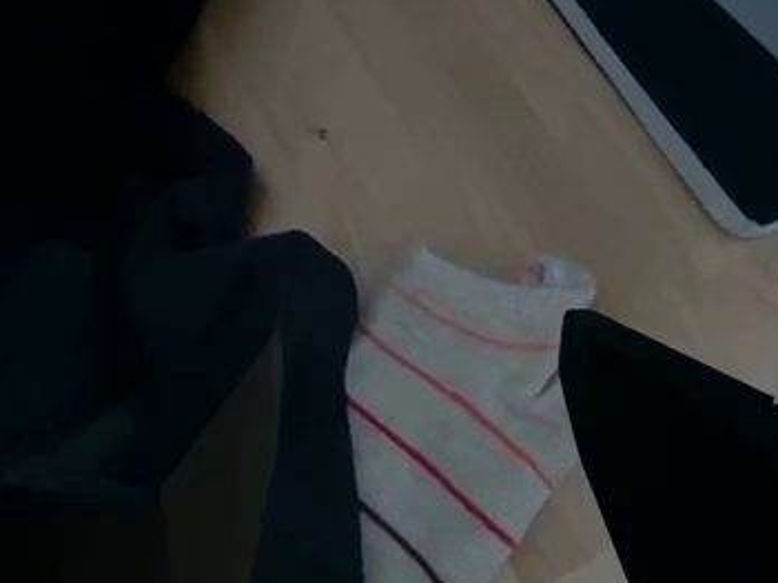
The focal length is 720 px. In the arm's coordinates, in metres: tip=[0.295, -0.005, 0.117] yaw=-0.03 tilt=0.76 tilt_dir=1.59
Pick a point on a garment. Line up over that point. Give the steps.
Garment: pixel (464, 448)
Where the gripper would land: (408, 430)
Offset right in the picture ≈ 0.016 m
Offset up in the picture ≈ -0.006 m
Picture right, in the arm's axes = (cos(yaw), sin(yaw)) = (cos(-0.03), sin(-0.03)) = (1.000, -0.030)
Picture up, in the arm's axes = (-sin(yaw), cos(yaw)) = (0.030, 1.000)
Move = offset right × picture right + offset up × picture up = 0.016 × (1.000, -0.030) + (-0.006) × (0.030, 1.000) = (0.016, -0.006) m
Goal = tip + move = (0.295, -0.005) + (0.016, -0.006) = (0.311, -0.011) m
Distance to move = √(0.016² + (-0.006)²) = 0.017 m
Lined up already (within 0.02 m)? 0.017 < 0.02, so yes
